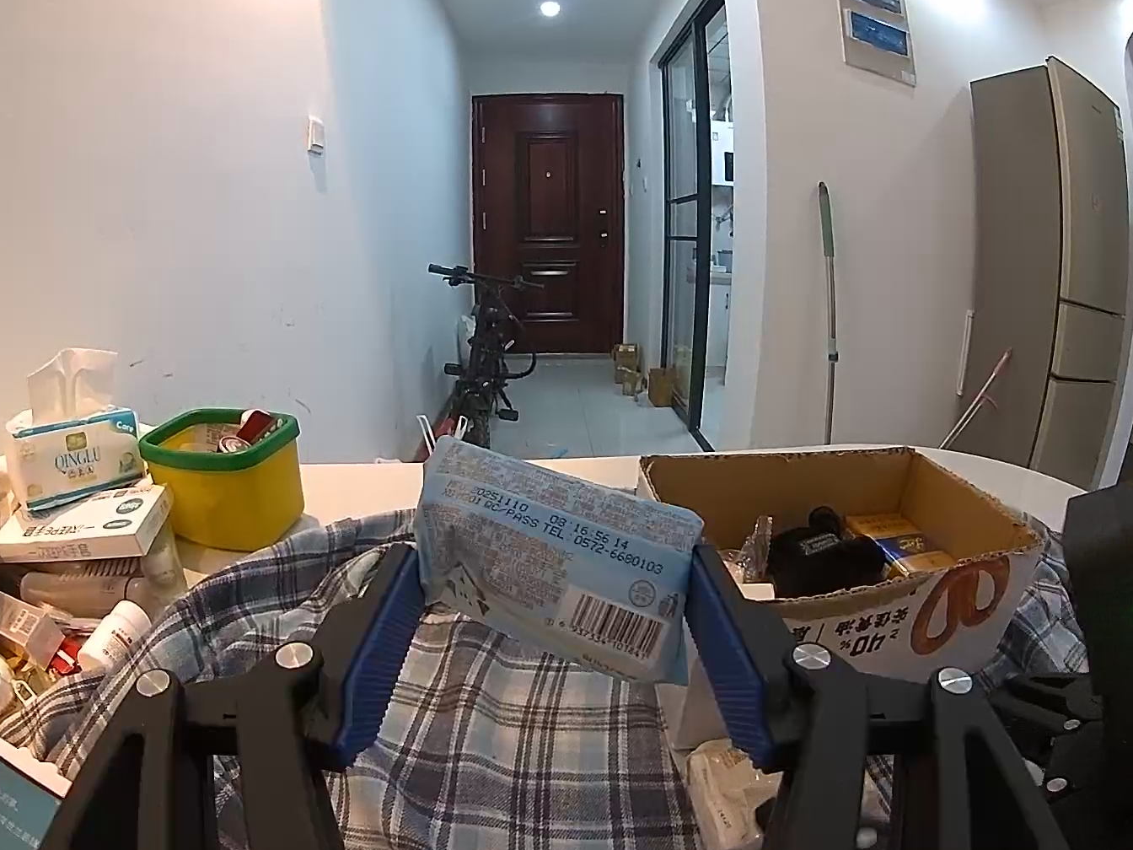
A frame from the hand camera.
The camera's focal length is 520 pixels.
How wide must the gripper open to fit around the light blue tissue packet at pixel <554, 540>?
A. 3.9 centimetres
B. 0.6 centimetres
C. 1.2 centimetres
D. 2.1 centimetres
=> A
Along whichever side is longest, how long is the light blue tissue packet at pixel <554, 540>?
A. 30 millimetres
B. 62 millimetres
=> B
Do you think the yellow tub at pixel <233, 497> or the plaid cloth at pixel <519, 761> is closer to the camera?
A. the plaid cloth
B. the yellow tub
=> A
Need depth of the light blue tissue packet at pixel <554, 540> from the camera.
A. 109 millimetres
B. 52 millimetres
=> A
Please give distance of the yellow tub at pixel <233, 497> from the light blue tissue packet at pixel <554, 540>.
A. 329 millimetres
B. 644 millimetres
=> A
